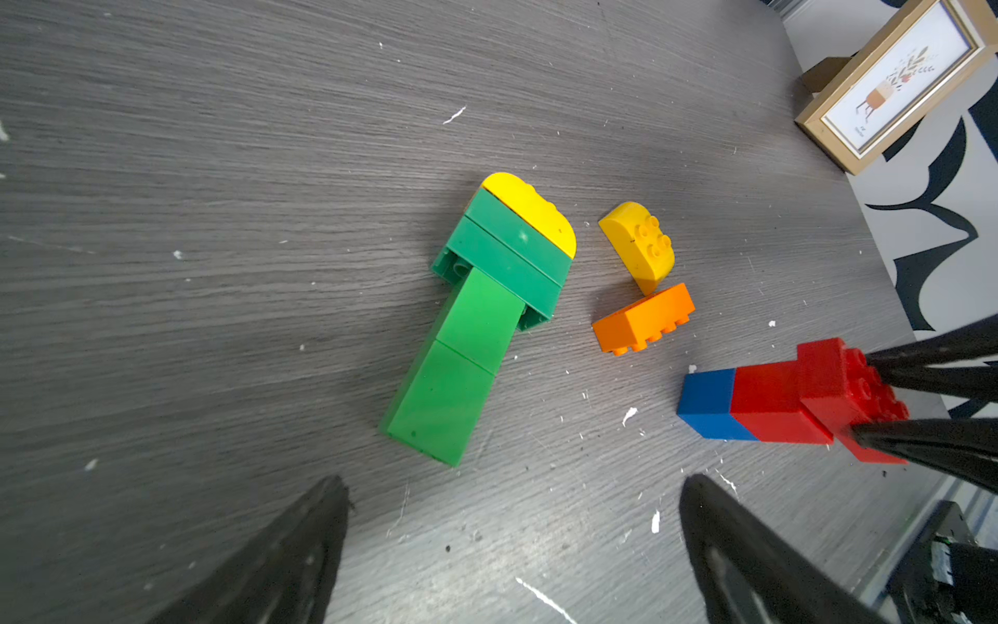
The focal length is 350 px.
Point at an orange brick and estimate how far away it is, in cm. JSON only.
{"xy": [635, 326], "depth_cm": 20.3}
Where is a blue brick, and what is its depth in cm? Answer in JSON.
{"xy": [708, 388], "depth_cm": 23.4}
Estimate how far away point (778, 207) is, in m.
0.408
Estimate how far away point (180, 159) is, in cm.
14.9
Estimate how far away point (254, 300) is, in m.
0.148
